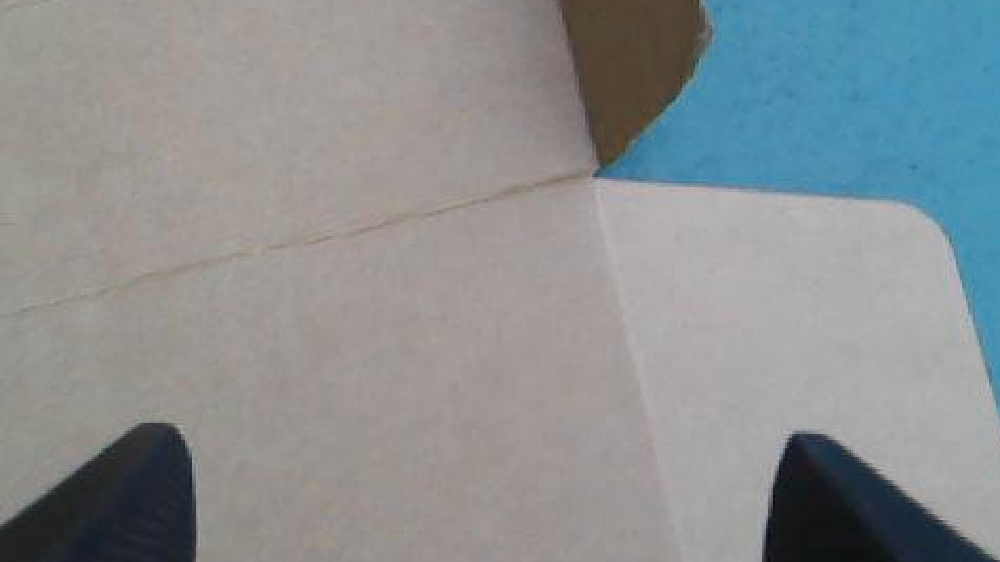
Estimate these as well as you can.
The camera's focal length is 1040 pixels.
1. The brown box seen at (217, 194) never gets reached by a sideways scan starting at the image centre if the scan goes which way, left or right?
right
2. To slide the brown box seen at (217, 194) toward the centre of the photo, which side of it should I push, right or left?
left
